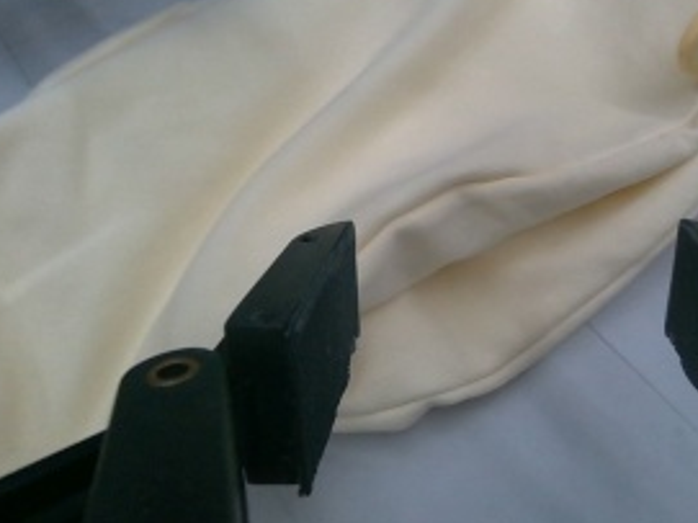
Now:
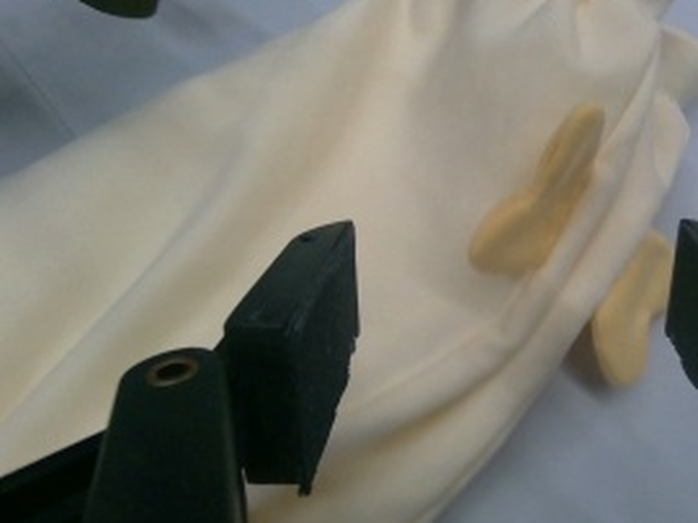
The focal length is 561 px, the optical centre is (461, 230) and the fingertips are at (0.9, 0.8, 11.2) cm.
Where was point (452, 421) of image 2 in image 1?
[649, 196]
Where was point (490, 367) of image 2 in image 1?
[689, 150]
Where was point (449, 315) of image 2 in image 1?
[641, 118]
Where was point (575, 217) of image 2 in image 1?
out of view
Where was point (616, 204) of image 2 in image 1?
out of view
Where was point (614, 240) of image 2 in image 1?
out of view
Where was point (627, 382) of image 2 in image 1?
out of view
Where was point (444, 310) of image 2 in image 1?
[635, 115]
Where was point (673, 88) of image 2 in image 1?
out of view
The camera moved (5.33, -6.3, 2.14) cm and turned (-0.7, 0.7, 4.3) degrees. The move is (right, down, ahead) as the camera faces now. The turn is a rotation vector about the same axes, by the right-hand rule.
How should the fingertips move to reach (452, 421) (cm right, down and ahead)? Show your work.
Match in image 1: (649, 196)
Lens distortion: small
Without the rotation = (649, 196) rotated by (0.7, -0.7, -4.3) degrees = (638, 176)
Disparity in y = 176 - 421 = -245 px
Pixels from centre = 176 - 230 = -54 px
Depth = (focal length × move down - pixels from centre × move ahead) / disparity = (561 × (-6.3) - (-54) × 2.14) / (-245) = (-3534.3 - (-115.56)) / (-245) = -3418.74 / (-245) = 14.0 cm
Right of the camera = (x - centre x) × depth / focal length = (452 - 461) × 14.0 / 561 = -0.2 cm
Down from the camera = (y - centre y) × depth / focal length = (421 - 230) × 14.0 / 561 = 4.8 cm
From the fingertips = (right, down, depth) - fingertips = (-0.2, 4.8, 14.0) - (0.9, 0.8, 11.2) = (-1.1, 4.0, 2.8) cm
Would the fingertips close on that exact spot? no
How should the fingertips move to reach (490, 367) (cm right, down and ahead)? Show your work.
Match in image 1: (689, 150)
Lens distortion: small
Without the rotation = (689, 150) rotated by (0.7, -0.7, -4.3) degrees = (675, 127)
Disparity in y = 127 - 367 = -240 px
Pixels from centre = 127 - 230 = -103 px
Depth = (focal length × move down - pixels from centre × move ahead) / disparity = (561 × (-6.3) - (-103) × 2.14) / (-240) = (-3534.3 - (-220.42)) / (-240) = -3313.88 / (-240) = 13.8 cm
Right of the camera = (x - centre x) × depth / focal length = (490 - 461) × 13.8 / 561 = 0.7 cm
Down from the camera = (y - centre y) × depth / focal length = (367 - 230) × 13.8 / 561 = 3.4 cm
From the fingertips = (right, down, depth) - fingertips = (0.7, 3.4, 13.8) - (0.9, 0.8, 11.2) = (-0.2, 2.6, 2.6) cm
Would the fingertips close on that exact spot? no
